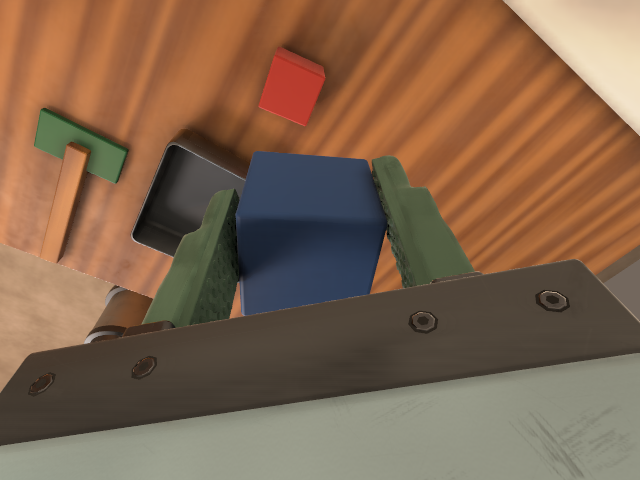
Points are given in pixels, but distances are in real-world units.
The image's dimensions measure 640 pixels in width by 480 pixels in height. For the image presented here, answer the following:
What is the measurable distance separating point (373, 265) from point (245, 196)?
51 millimetres

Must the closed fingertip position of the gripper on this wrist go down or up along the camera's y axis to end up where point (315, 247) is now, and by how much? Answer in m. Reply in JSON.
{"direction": "down", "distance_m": 0.022}

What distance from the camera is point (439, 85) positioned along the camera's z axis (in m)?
0.38

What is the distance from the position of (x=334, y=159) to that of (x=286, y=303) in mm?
63

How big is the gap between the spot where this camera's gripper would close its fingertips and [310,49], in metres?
0.27

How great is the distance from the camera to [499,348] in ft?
0.17

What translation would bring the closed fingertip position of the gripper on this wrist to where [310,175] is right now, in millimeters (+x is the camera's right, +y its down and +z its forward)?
(2, -5, -15)

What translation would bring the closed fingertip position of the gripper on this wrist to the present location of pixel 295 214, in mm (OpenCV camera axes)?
(-2, 11, -37)

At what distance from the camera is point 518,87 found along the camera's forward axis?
15.16 inches

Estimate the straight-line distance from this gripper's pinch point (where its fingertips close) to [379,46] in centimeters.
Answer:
27.8

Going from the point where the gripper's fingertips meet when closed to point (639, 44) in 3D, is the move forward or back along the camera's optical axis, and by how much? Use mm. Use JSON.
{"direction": "forward", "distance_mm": 76}

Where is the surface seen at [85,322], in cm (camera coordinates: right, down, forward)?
(-123.9, 43.6, 187.0)

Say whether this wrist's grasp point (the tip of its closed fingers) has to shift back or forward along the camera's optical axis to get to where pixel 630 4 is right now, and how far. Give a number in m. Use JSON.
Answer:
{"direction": "forward", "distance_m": 0.044}

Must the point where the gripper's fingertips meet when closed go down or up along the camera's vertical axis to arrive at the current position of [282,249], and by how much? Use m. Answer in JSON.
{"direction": "down", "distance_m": 0.023}

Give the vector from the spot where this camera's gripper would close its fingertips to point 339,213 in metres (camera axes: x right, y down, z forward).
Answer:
(0.012, 0.011, -0.035)

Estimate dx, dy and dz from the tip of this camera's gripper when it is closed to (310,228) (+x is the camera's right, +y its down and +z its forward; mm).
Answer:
(2, 16, -35)

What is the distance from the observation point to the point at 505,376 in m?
0.05

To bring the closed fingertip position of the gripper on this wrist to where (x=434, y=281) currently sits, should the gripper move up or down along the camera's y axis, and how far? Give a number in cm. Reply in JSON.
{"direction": "down", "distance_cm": 2.9}

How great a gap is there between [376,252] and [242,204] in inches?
1.90

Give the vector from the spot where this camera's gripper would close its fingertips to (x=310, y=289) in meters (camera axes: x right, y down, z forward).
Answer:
(0.002, 0.038, -0.019)
